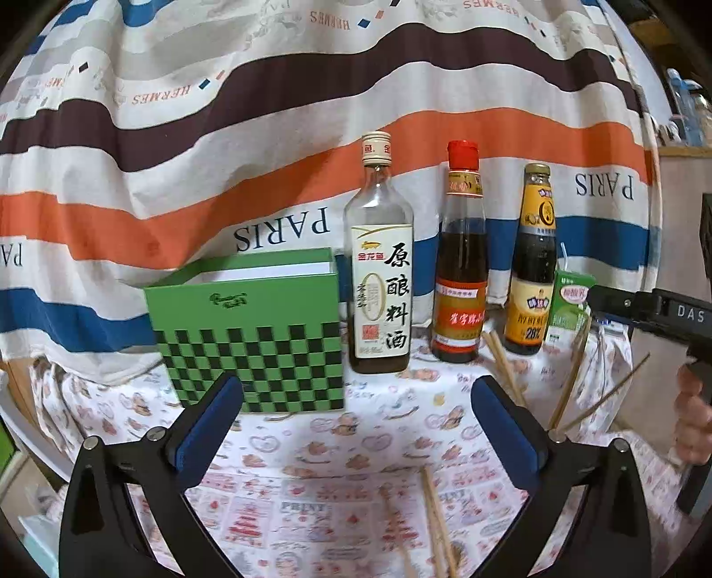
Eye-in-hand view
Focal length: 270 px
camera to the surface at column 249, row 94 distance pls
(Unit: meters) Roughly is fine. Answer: Close to 0.19 m.
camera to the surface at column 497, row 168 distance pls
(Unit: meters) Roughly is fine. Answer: Close to 0.27 m.
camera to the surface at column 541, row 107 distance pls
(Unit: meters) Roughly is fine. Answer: Close to 0.23 m.
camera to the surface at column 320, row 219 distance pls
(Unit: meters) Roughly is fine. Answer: Close to 0.33 m.
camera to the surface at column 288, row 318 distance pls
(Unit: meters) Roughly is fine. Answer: Close to 0.21 m.
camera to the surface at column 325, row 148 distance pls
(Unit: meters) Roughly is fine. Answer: Close to 0.30 m.
